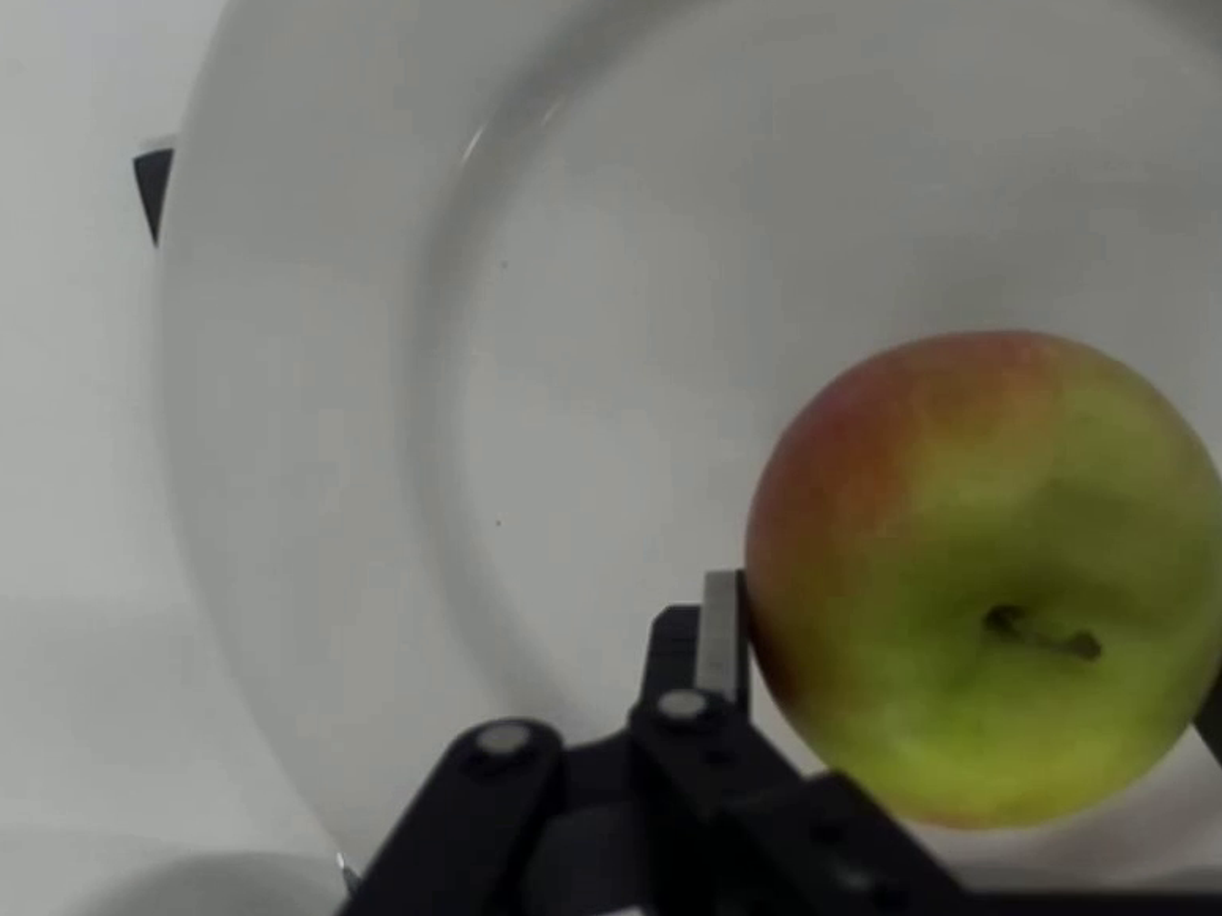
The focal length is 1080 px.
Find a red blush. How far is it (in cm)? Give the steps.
Position in the image: (849, 462)
Edges: (745, 540), (1022, 331)
Span in pixels = √((1022 − 745)² + (540 − 331)²) = 347 px
True span ≈ 4.8 cm
Depth = focal length × true span / span in pixels = 1080 × 4.8 / 347 = 14.9 cm
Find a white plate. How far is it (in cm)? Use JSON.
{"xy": [309, 344], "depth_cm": 19.4}
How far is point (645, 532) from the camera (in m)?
0.205
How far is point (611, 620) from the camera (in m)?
0.209
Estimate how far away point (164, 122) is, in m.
0.206
